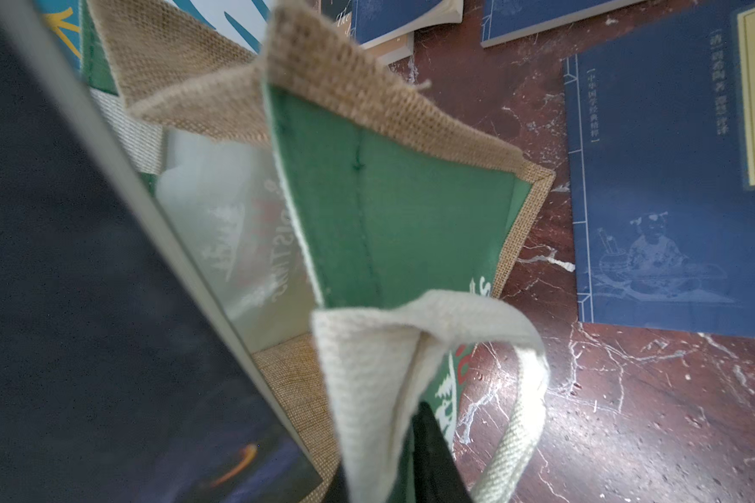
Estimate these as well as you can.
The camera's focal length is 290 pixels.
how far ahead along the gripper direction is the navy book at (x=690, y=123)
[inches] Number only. 5.1
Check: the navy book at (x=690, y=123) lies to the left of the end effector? no
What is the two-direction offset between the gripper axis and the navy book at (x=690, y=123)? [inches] 7.1 right, 2.9 up
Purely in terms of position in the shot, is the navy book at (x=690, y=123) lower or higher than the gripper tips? higher
